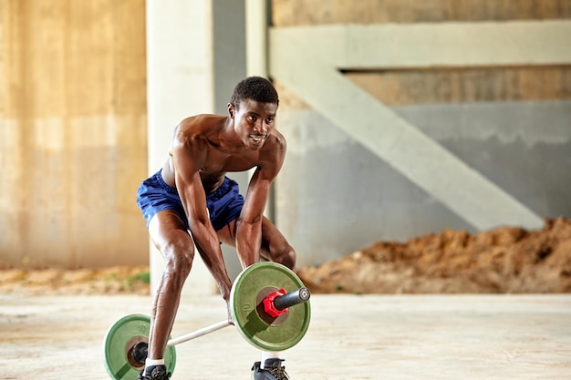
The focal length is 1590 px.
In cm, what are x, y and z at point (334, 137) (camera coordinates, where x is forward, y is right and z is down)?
(2448, 75, -81)

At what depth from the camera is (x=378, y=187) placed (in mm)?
24437

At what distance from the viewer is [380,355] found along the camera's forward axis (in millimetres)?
11008

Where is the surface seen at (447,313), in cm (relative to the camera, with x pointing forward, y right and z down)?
(1641, 167, 128)

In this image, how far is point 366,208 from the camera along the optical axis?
965 inches

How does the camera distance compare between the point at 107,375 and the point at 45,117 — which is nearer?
the point at 107,375

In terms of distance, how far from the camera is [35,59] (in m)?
28.3

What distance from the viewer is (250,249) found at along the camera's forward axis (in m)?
8.39

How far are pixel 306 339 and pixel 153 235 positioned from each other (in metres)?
4.83

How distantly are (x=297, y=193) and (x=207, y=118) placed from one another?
16173 mm

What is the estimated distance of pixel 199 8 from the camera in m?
21.3

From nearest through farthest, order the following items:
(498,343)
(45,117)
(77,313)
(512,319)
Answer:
(498,343) → (512,319) → (77,313) → (45,117)

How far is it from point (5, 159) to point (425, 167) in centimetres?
828

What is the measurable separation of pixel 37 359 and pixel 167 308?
3446 mm

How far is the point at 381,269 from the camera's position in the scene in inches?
900

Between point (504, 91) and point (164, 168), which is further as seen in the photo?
point (504, 91)

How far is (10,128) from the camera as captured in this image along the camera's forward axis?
28203 mm

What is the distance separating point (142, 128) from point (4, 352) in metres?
15.9

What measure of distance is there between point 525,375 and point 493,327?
16.0ft

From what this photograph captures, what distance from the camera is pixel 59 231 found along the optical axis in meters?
27.9

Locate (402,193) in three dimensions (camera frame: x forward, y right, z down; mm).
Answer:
(24359, 1793, 56)

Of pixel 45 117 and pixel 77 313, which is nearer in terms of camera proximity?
pixel 77 313

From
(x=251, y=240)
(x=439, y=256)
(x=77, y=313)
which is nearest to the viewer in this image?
(x=251, y=240)
